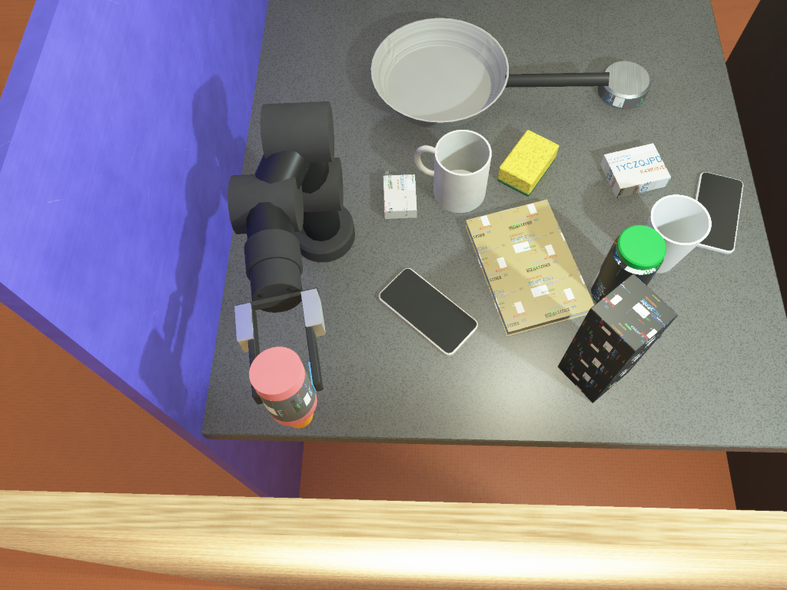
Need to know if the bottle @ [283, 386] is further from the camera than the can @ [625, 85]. no
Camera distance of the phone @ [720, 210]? That's 42.2 inches.
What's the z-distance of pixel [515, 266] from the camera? 40.5 inches.
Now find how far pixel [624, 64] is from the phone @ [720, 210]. Around 12.2 inches, point to point.
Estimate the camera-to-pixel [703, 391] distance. The camera is 37.5 inches from pixel [703, 391].
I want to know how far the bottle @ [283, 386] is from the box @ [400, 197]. roughly 20.2 inches
